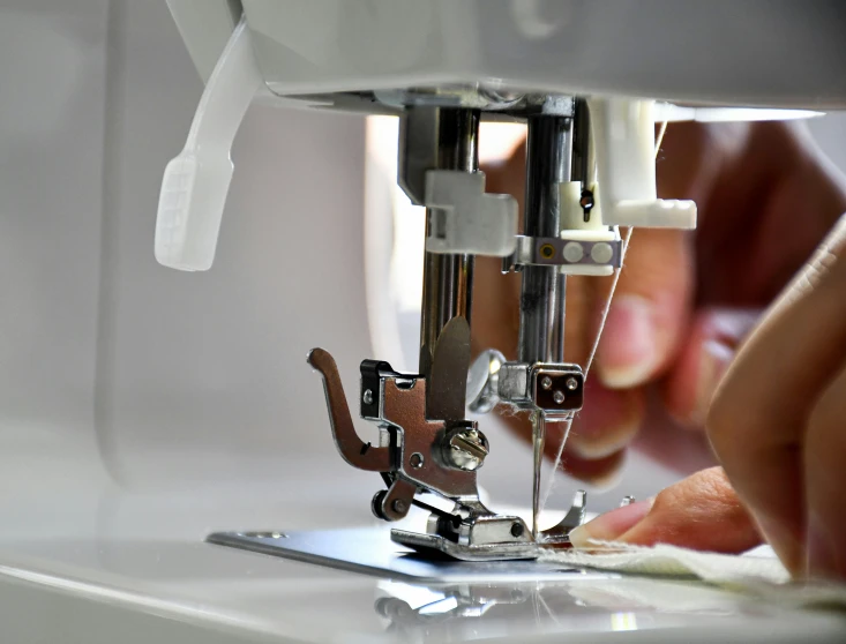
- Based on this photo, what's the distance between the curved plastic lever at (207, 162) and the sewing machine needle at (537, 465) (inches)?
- 3.4 inches.
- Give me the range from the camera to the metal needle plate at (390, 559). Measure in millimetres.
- 346 millimetres.
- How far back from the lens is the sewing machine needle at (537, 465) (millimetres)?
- 368 millimetres.
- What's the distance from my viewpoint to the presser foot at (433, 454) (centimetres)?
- 35.8 centimetres.
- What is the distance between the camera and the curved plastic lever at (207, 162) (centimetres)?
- 33.0 centimetres.
